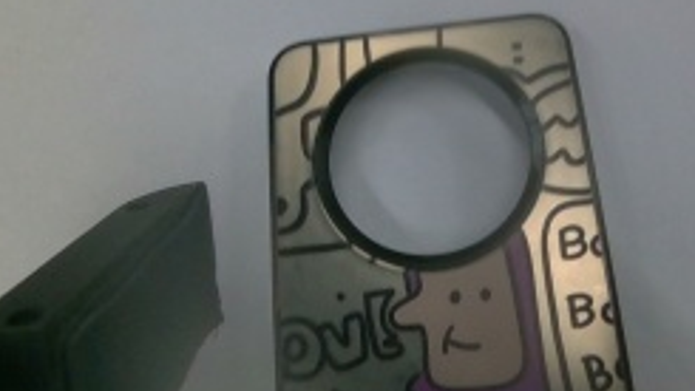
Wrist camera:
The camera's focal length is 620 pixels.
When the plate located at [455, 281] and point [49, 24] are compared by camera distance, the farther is point [49, 24].
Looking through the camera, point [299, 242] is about 152 mm away.
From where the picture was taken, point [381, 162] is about 163 mm away.
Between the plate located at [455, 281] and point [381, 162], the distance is 39 mm.
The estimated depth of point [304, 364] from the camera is 145 mm.
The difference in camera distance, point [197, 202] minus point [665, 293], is -61 mm.
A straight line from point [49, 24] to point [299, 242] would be 107 mm long.
